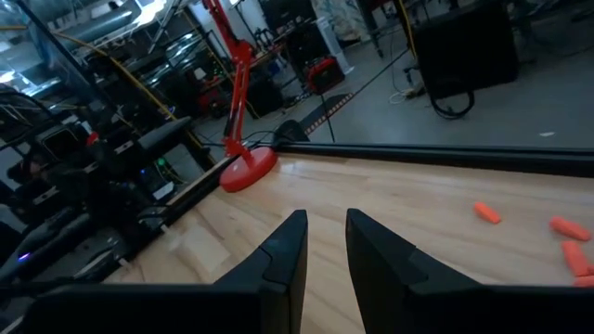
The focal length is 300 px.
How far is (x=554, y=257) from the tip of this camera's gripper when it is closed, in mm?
224

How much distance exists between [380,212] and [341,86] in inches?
153.70

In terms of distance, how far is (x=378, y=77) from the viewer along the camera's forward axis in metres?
3.58

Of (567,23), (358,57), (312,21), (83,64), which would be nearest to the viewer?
(83,64)

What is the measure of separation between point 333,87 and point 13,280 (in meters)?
3.83

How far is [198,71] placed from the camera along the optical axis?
5.11m

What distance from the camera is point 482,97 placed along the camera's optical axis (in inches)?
80.74

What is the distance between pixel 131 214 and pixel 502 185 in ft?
2.29

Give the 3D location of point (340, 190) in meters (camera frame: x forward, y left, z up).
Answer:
(0.460, -0.061, -0.034)

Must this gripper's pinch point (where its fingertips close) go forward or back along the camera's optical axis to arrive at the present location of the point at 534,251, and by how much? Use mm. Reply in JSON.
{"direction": "forward", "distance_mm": 129}

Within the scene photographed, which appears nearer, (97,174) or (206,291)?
(206,291)

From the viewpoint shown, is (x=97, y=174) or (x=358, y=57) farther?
(x=358, y=57)

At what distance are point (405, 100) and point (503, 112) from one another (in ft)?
3.12

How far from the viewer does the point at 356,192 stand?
0.43m

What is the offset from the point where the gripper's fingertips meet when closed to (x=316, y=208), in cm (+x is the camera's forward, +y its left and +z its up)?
(34.6, -1.3, -4.1)

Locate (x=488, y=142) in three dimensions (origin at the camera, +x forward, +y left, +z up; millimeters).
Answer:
(1640, -1035, 144)

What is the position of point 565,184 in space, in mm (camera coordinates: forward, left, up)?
(273, -244, -14)

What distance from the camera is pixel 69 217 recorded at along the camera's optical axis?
970 millimetres

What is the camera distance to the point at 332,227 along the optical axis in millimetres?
394

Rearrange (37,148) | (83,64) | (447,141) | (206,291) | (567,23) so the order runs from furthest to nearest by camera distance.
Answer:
1. (567,23)
2. (447,141)
3. (83,64)
4. (37,148)
5. (206,291)

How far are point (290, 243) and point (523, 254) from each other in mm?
251

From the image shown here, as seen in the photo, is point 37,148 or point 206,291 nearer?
point 206,291

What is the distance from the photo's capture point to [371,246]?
7.5 cm

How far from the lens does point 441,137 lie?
6.256 ft

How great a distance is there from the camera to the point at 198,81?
5141 mm

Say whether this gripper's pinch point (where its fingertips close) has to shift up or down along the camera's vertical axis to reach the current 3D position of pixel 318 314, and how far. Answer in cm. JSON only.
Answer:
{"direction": "down", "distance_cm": 12.5}

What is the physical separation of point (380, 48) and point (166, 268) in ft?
15.12
